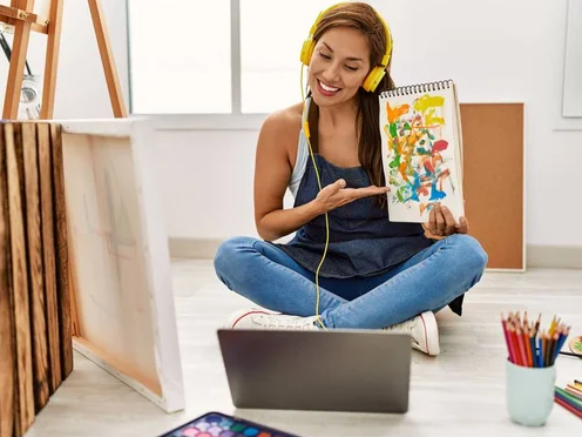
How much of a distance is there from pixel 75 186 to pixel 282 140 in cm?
57

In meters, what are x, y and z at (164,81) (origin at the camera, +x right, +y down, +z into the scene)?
(-0.51, -0.56, 2.74)

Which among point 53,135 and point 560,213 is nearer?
point 53,135

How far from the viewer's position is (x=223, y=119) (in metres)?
2.64

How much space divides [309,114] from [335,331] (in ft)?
2.52

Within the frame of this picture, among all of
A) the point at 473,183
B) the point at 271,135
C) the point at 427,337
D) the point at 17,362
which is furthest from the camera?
the point at 473,183

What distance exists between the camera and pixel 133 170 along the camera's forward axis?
1039 mm

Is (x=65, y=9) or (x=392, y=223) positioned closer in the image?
(x=392, y=223)

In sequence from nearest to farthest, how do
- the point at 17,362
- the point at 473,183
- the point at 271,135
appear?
the point at 17,362
the point at 271,135
the point at 473,183

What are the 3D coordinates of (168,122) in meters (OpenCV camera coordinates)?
(-0.49, -0.38, 2.68)

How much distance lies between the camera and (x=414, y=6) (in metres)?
2.41

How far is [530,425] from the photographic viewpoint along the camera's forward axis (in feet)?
3.48

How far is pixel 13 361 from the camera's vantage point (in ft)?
3.41

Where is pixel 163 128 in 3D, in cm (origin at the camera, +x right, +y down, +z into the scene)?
(-51, -36, 269)

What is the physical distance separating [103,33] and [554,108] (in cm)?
161

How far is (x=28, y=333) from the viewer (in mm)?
1089

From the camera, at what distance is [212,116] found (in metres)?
2.65

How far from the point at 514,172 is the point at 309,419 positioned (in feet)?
5.28

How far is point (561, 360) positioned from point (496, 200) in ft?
3.70

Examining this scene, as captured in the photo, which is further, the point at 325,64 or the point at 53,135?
the point at 325,64

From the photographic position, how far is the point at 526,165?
7.94ft

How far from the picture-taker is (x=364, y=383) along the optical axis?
1074 millimetres

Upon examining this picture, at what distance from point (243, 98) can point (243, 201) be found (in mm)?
414
